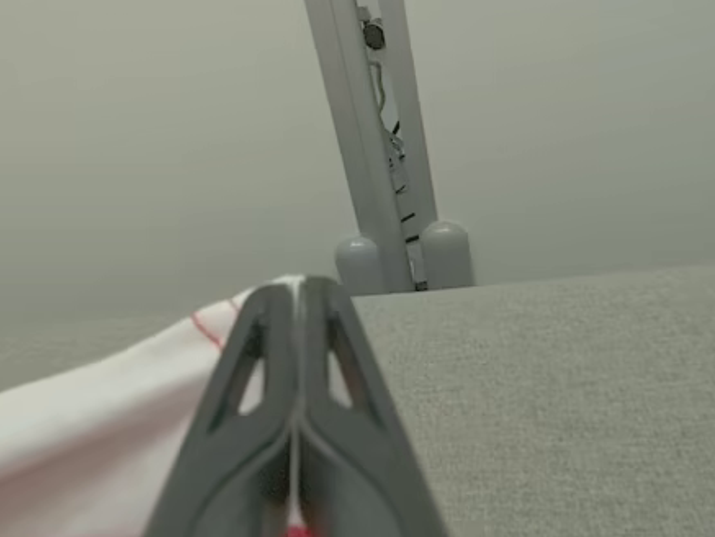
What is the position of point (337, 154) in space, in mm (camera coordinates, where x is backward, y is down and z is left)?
(-635, -88, 16)

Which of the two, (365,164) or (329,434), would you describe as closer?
(329,434)

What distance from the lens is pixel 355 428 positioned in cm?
7.7

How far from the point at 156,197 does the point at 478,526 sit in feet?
1.539

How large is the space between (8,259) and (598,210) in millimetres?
505

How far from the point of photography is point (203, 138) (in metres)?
0.633

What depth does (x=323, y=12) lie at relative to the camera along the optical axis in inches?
22.46

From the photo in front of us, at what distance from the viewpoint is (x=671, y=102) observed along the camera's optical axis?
586mm

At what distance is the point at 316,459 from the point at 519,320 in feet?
0.993

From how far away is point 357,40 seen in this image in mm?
583

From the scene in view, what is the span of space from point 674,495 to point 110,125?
1.641 feet

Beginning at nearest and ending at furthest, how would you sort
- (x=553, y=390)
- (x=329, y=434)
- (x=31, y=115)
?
1. (x=329, y=434)
2. (x=553, y=390)
3. (x=31, y=115)

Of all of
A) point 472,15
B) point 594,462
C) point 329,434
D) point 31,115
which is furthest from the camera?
point 31,115

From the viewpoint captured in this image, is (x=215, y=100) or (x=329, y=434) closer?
(x=329, y=434)

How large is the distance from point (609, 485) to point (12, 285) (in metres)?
0.607

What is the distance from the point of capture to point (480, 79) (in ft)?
1.948

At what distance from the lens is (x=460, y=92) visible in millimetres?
601

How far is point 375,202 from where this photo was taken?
658mm

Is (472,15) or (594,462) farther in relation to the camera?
(472,15)

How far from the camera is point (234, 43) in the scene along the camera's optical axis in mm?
586

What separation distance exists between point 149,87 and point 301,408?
0.574 metres

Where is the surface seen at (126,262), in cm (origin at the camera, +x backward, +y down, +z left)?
(-71.0, -0.4, 20.4)

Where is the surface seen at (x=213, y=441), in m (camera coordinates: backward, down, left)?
(-0.076, 0.016, 0.013)
